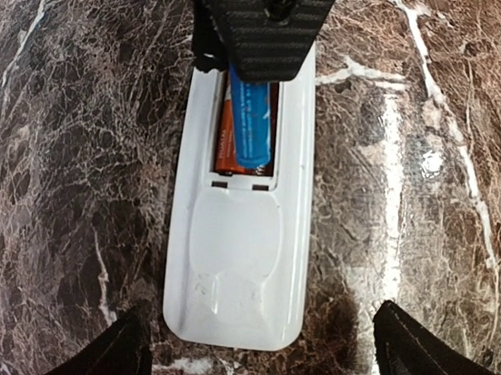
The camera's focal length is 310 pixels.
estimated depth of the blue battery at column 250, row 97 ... 80 millimeters
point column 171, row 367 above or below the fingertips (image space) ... below
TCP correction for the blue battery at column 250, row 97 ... left by 4 millimeters, up by 69 millimeters
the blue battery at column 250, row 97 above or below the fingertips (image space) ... above
